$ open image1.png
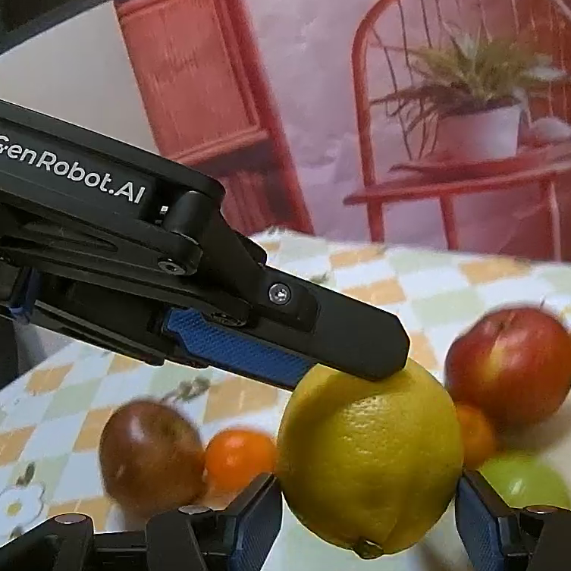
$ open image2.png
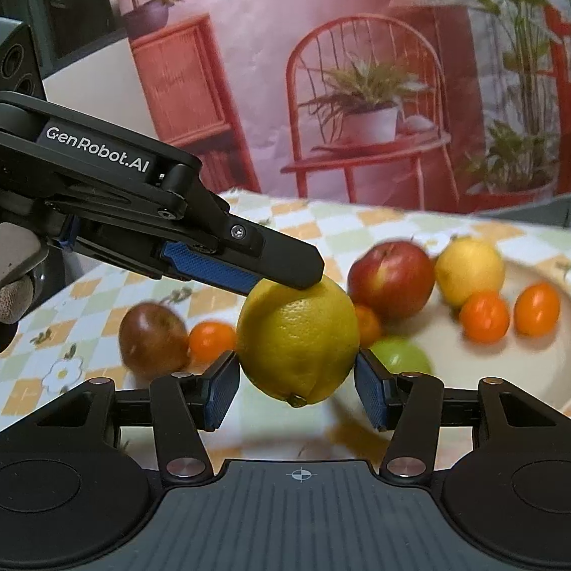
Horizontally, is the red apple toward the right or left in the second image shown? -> right
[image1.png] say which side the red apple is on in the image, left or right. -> right
